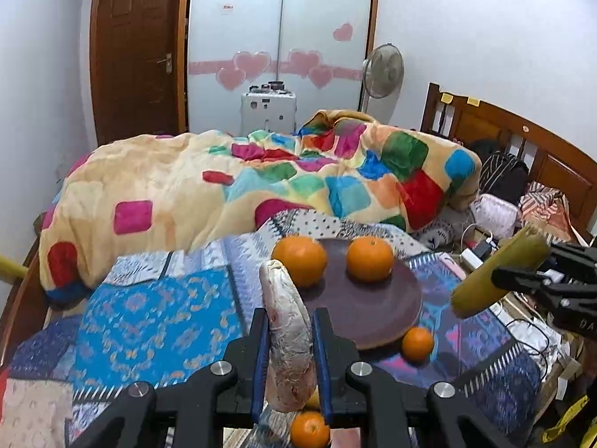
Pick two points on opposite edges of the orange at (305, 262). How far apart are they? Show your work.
Actual size ≈ 6.4 cm
Edge pixels: (284, 238), (320, 279)
Size in the image = √((320 - 284)² + (279 - 238)²) = 55 px
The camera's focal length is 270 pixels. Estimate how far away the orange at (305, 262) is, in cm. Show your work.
Distance = focal length · actual size / size in the image = 270 · 6.4 / 55 = 31.4 cm
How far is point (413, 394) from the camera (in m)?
0.067
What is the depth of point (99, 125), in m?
1.924
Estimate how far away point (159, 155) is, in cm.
73.3
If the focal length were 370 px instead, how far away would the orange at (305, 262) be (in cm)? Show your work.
Distance = focal length · actual size / size in the image = 370 · 6.4 / 55 = 43.1 cm
